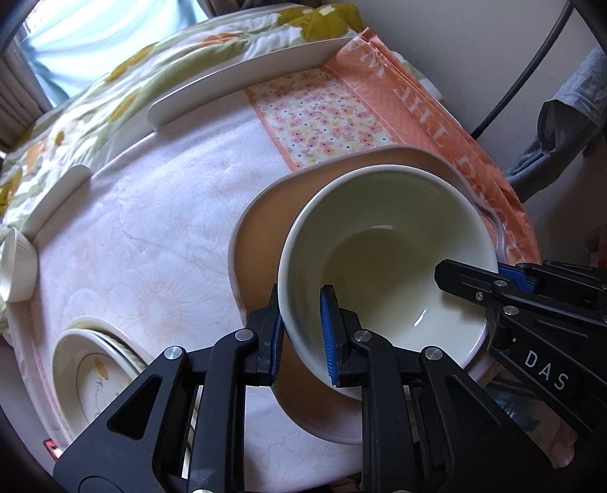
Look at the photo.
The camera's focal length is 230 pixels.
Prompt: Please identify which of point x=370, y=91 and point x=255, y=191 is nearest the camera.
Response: Should be point x=255, y=191.

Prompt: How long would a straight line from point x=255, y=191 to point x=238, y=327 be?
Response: Somewhere around 4 inches.

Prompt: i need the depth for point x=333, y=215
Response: It's about 5 inches away.

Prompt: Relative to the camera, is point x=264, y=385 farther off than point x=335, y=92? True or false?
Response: False.

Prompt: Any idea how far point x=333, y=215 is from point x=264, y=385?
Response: Roughly 3 inches.

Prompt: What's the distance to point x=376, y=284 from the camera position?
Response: Looks like 5 inches.

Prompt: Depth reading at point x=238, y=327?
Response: Its depth is about 6 inches.

